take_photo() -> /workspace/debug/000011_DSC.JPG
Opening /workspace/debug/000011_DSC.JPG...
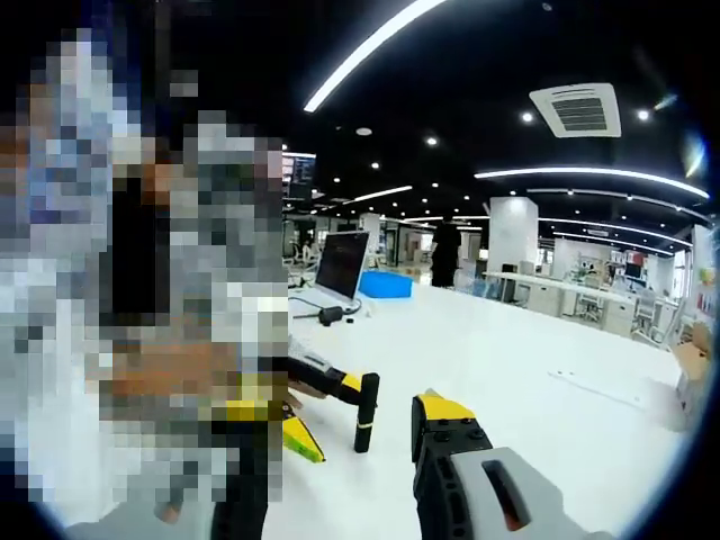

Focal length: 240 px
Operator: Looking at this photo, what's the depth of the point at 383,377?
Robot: 0.381 meters
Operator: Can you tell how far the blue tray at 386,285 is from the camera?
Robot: 1.004 meters
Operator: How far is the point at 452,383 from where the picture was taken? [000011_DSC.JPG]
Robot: 0.355 meters
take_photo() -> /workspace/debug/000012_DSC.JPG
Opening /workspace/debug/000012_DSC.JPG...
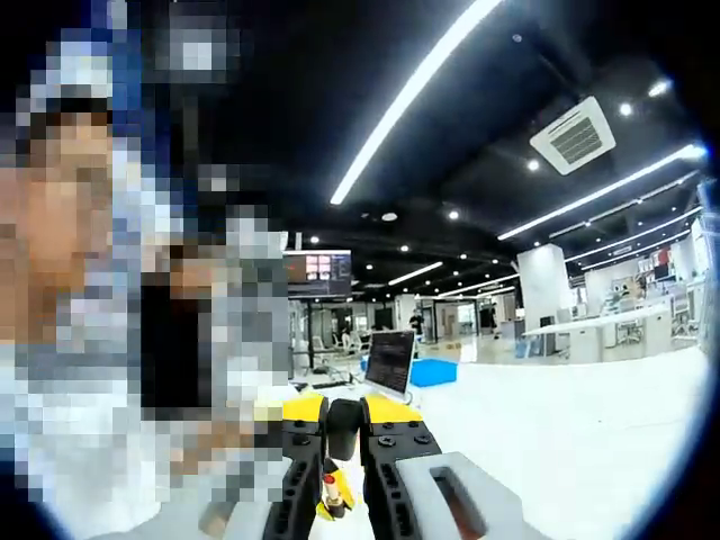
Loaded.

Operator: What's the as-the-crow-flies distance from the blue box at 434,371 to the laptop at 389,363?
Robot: 0.262 meters
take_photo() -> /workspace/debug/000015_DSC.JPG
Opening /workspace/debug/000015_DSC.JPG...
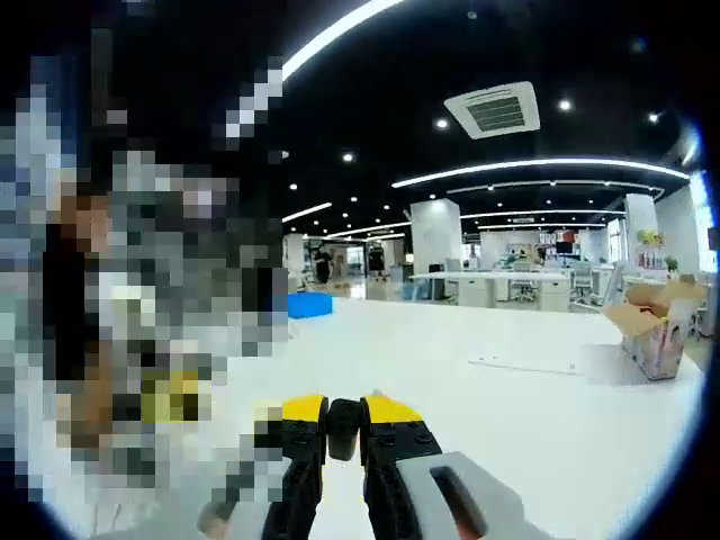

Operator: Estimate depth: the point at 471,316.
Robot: 0.860 meters
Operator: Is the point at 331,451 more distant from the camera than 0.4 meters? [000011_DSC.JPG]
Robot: no
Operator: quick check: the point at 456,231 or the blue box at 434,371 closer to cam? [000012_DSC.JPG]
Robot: the blue box at 434,371
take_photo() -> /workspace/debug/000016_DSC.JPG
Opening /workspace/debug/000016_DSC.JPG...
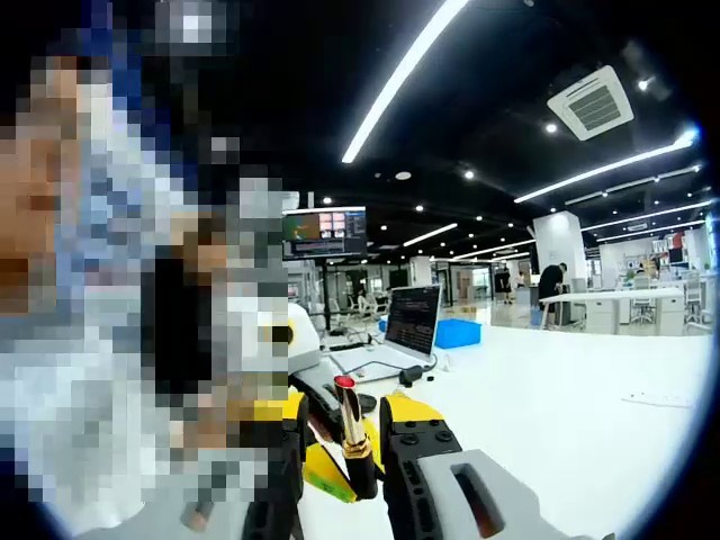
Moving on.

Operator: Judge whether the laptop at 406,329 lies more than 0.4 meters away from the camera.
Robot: yes
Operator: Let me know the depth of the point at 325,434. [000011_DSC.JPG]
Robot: 0.239 meters
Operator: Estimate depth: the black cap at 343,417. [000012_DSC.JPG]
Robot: 0.095 meters
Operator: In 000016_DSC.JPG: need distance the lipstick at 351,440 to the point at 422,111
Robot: 2.795 meters
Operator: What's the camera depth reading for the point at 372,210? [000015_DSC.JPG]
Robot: 5.909 meters
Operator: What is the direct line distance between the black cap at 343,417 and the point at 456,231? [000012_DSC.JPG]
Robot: 4.425 meters
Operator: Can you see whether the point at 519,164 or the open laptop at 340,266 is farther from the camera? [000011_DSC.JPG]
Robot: the point at 519,164
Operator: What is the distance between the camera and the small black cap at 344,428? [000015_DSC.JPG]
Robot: 0.091 meters
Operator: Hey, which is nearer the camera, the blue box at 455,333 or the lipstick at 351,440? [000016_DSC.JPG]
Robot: the lipstick
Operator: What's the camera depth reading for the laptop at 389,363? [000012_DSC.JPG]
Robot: 0.845 meters
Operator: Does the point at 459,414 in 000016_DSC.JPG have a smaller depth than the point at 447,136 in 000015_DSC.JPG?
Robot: yes
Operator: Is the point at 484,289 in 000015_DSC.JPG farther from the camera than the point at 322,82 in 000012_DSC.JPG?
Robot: yes
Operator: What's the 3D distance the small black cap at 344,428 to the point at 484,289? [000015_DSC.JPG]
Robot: 3.252 meters
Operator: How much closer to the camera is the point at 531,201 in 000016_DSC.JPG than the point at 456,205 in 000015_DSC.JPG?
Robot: 2.169 meters
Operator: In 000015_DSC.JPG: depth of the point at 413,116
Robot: 2.378 meters
